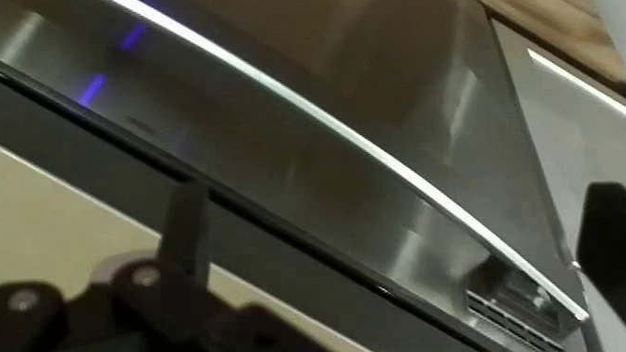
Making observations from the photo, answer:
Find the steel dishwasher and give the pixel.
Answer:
(323, 48)

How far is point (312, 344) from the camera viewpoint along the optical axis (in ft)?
0.305

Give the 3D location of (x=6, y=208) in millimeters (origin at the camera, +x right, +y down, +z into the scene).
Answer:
(-147, 16, 322)

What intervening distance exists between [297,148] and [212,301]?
318mm

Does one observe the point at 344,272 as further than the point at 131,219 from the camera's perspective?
Yes

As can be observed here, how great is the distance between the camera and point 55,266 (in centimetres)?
33.5

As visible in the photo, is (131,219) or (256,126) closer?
(131,219)

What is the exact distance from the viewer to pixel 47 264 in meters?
0.335

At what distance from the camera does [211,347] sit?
0.091 meters

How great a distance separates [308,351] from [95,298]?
44 mm

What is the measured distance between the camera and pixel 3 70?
1.118ft

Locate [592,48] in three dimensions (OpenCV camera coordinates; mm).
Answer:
(446, -206, 1127)

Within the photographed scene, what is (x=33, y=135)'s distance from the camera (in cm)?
32.3

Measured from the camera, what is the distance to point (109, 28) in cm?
40.1

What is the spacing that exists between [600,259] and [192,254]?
0.299 feet

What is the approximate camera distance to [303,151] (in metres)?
0.423

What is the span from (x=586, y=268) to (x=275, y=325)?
98 millimetres
